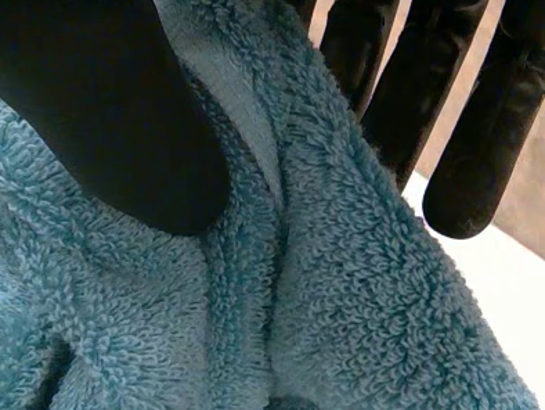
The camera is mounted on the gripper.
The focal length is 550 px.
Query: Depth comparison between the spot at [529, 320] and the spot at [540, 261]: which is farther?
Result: the spot at [540, 261]
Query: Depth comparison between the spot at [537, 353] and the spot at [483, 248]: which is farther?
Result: the spot at [483, 248]
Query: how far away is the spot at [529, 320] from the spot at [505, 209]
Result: 211 millimetres
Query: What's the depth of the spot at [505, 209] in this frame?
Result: 701 millimetres
